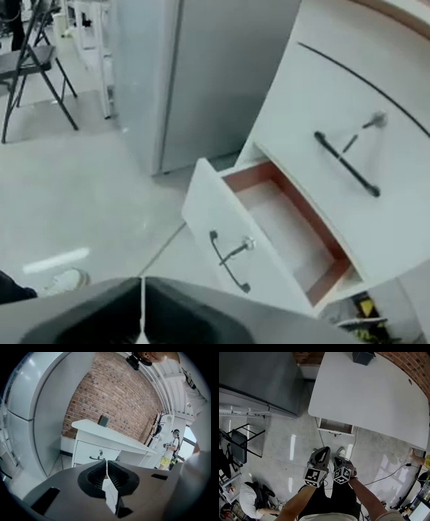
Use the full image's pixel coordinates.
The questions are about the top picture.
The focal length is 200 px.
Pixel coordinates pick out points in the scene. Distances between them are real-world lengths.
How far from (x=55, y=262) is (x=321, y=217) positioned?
737 mm

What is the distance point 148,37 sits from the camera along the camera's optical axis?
473 mm

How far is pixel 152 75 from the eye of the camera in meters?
0.53

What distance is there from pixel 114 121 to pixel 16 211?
729 millimetres

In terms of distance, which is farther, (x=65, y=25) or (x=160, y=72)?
(x=65, y=25)

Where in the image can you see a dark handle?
(228, 263)

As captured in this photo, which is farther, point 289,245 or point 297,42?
point 289,245

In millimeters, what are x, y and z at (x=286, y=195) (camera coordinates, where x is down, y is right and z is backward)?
(61, 194, -552)

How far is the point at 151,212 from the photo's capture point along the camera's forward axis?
727mm

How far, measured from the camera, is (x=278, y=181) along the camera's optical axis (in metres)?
0.56

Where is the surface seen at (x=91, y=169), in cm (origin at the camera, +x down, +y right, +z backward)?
(-1.5, -54.1, -76.7)

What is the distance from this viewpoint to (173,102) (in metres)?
0.60

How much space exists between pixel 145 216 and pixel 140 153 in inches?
10.90

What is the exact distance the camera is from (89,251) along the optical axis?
21.48 inches

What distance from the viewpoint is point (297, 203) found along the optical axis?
53.1cm

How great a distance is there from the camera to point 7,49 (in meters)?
1.54

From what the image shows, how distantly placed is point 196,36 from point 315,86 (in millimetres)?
374

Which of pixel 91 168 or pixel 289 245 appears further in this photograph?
pixel 91 168
